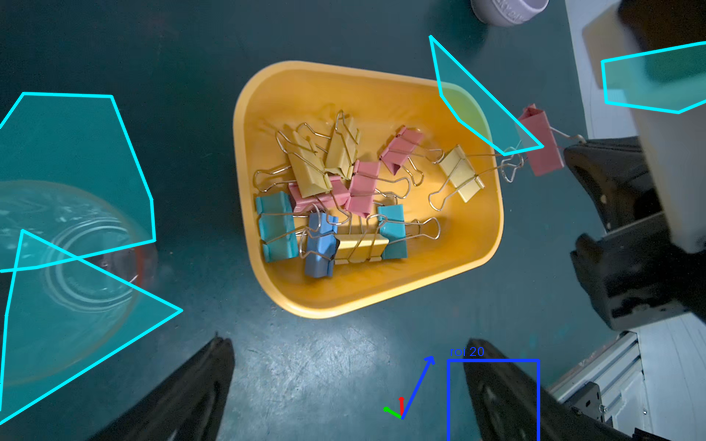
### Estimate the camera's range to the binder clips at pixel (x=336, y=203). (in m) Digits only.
0.206

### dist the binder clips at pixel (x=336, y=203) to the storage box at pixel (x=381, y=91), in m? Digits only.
0.100

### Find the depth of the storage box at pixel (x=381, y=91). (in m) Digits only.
0.216

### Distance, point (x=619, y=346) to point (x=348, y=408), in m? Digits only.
0.572

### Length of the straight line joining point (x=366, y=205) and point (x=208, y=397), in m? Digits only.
0.176

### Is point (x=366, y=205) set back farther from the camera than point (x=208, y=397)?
Yes.

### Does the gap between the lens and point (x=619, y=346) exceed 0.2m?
Yes.

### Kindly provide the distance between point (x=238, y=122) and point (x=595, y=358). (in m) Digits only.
0.638

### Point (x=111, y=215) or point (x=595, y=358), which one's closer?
point (x=111, y=215)

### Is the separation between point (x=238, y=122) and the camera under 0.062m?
No.

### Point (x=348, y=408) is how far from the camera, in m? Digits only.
0.229

